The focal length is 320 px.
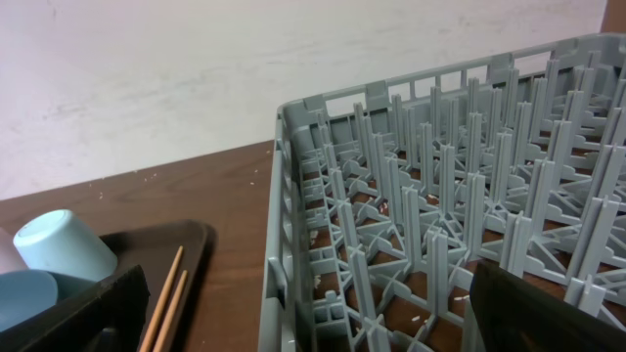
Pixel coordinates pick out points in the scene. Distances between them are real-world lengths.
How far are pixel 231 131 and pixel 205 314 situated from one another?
0.375 metres

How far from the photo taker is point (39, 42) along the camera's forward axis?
0.515m

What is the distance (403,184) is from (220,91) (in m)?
0.362

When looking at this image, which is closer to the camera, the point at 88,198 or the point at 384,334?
the point at 384,334

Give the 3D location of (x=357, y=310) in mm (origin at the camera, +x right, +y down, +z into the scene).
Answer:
(39, 111, 259)

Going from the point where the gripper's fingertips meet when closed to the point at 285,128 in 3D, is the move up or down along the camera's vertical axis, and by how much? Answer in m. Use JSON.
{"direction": "up", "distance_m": 0.097}

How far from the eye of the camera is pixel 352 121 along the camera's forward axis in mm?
485

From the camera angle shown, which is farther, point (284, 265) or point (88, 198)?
point (88, 198)

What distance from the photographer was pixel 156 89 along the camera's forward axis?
55.8cm

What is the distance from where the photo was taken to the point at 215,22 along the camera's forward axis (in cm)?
51.1

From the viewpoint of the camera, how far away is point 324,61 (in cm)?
54.6

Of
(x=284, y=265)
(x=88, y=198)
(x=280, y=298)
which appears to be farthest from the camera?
(x=88, y=198)

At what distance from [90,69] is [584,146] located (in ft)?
2.409

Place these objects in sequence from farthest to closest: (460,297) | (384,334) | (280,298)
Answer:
1. (280,298)
2. (384,334)
3. (460,297)

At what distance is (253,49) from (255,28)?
32 millimetres

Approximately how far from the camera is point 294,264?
0.787 ft

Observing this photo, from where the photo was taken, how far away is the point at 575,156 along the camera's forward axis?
35.1 cm

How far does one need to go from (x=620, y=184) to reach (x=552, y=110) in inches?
7.46

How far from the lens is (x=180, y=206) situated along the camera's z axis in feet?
1.561

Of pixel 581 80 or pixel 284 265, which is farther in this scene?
pixel 581 80

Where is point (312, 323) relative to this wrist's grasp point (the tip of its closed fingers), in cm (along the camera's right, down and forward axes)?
(0.2, 8.0, 14.9)

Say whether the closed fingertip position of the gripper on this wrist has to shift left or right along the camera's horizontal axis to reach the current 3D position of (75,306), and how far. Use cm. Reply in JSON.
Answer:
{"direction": "left", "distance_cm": 4.7}

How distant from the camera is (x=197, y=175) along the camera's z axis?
21.85 inches

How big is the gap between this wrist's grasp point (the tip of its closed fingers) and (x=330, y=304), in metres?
0.176

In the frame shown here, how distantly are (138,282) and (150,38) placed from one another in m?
0.551

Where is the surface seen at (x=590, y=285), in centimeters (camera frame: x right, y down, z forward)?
(18.3, 7.2, 20.5)

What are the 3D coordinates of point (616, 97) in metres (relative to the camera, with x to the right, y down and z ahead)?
(0.380, -0.096, 0.391)
